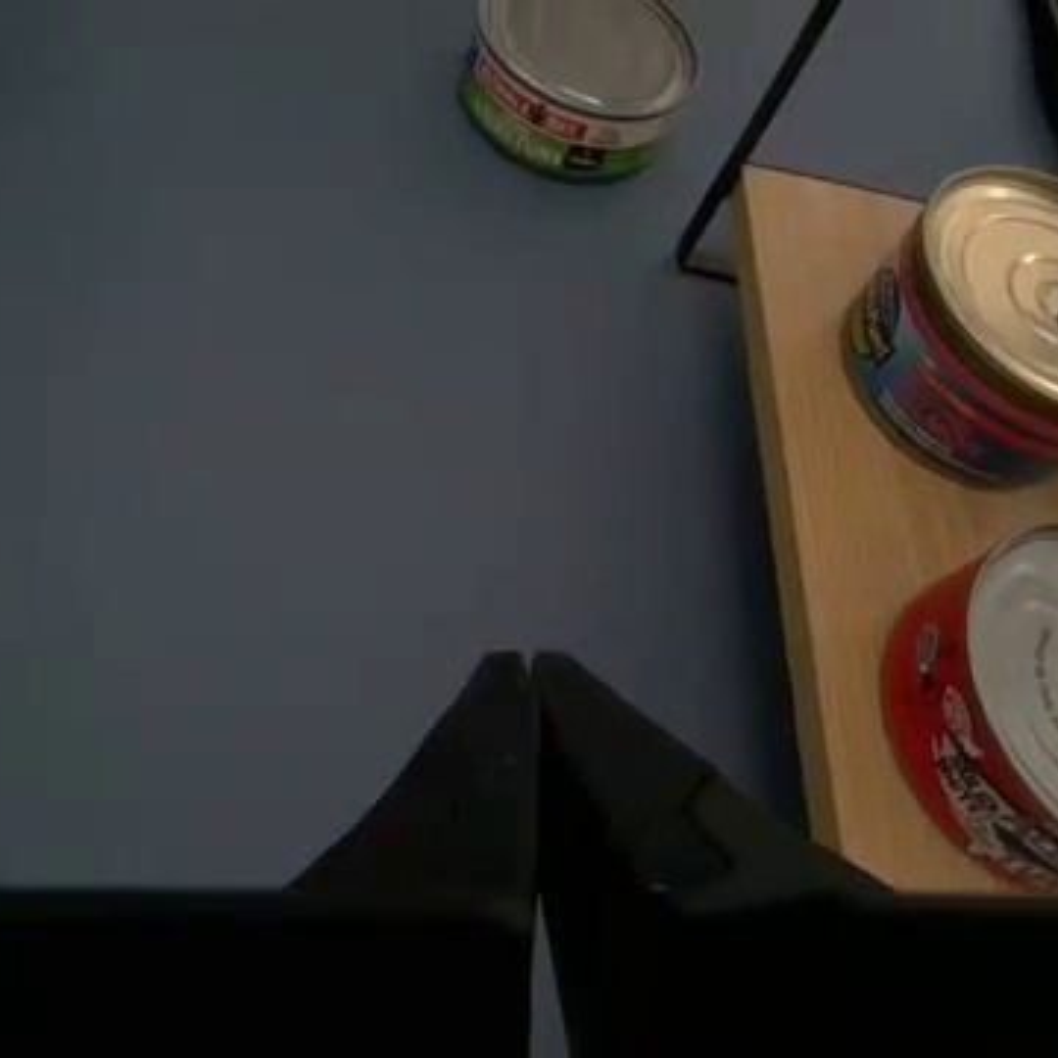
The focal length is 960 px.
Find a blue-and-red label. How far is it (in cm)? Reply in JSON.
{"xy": [941, 409], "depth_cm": 25.6}
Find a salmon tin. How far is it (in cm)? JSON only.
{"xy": [1027, 342], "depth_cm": 24.5}
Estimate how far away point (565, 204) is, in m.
0.355
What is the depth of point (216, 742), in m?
0.239
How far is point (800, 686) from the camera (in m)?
0.239
